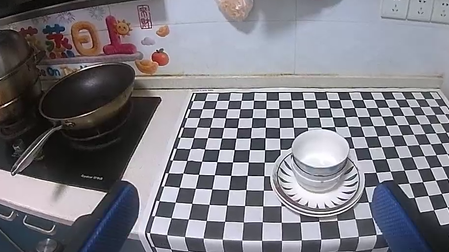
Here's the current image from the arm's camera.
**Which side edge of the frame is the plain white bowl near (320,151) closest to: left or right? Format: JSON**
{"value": "right"}

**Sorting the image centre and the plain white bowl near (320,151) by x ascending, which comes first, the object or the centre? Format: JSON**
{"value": "the centre"}

